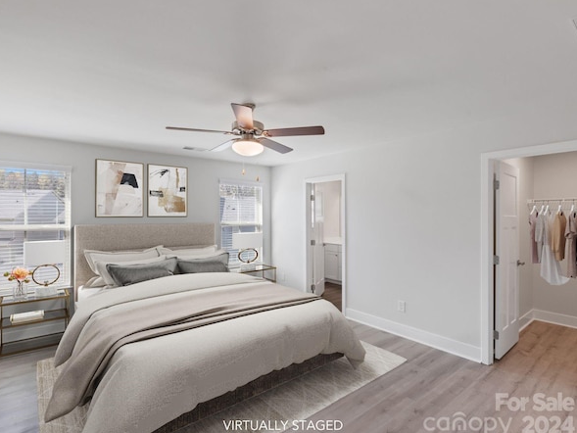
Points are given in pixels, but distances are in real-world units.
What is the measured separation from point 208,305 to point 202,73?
194 cm

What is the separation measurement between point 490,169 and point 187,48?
9.83 feet

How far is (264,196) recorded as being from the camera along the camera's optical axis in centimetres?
587

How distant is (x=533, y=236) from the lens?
3.99m

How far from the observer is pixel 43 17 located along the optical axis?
4.90 feet

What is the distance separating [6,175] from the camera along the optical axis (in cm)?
353

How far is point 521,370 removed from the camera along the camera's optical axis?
3066mm

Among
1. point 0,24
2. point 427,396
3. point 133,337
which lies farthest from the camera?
point 427,396

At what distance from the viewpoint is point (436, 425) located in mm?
2275

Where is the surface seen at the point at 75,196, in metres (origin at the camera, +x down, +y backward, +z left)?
(-0.26, -3.94, 2.74)

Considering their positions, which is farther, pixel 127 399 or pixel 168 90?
pixel 168 90

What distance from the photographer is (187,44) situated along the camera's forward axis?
69.1 inches

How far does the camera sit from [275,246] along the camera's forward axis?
587 centimetres

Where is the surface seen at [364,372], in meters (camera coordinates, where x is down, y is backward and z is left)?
(1.50, -3.00, -0.73)

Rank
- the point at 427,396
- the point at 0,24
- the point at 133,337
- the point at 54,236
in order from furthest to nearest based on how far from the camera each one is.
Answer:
the point at 54,236 > the point at 427,396 > the point at 133,337 > the point at 0,24

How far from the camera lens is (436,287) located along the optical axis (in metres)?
3.60

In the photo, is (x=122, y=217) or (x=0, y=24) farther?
(x=122, y=217)

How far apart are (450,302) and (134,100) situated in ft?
12.3

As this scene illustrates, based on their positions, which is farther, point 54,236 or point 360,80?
point 54,236

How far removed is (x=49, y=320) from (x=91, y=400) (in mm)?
1956

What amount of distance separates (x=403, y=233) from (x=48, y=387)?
3954mm

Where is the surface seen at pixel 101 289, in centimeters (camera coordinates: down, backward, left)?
(85, -356, 218)

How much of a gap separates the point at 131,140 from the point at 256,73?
97.6 inches
